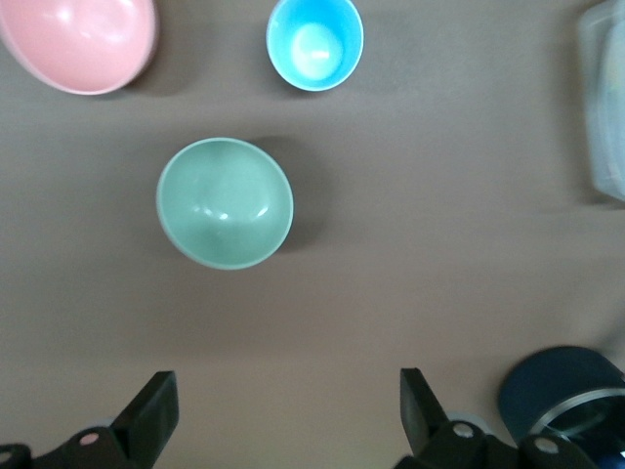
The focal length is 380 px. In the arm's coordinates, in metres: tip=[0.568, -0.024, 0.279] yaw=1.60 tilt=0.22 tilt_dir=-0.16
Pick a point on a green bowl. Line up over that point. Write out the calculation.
Green bowl: at (225, 195)
Where the gripper would land: (313, 206)
Error right in the image ≈ -0.096 m
Error up in the image ≈ 0.017 m
Image right, in the arm's axes = (cos(yaw), sin(yaw)) = (cos(1.60), sin(1.60)) = (-0.029, 1.000)
Image up, in the arm's axes = (-sin(yaw), cos(yaw)) = (-1.000, -0.029)
Move = error right * image right + error up * image up = -0.096 * (-0.029, 1.000) + 0.017 * (-1.000, -0.029) = (-0.014, -0.096) m
Goal = tip + move = (0.568, -0.024) + (-0.014, -0.096) = (0.554, -0.120) m
Distance to move = sqrt((-0.014)^2 + (-0.096)^2) = 0.097 m
Lined up before the move (within 0.02 m)? 0.097 >= 0.02, so no
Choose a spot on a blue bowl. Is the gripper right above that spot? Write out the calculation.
Blue bowl: at (315, 36)
Where the gripper would land: (313, 206)
Error right in the image ≈ 0.004 m
Error up in the image ≈ 0.173 m
Image right, in the arm's axes = (cos(yaw), sin(yaw)) = (cos(1.60), sin(1.60)) = (-0.029, 1.000)
Image up, in the arm's axes = (-sin(yaw), cos(yaw)) = (-1.000, -0.029)
Move = error right * image right + error up * image up = 0.004 * (-0.029, 1.000) + 0.173 * (-1.000, -0.029) = (-0.173, -0.001) m
Goal = tip + move = (0.568, -0.024) + (-0.173, -0.001) = (0.395, -0.025) m
Distance to move = sqrt((-0.173)^2 + (-0.001)^2) = 0.173 m
Lined up (within 0.02 m)? 0.173 >= 0.02, so no
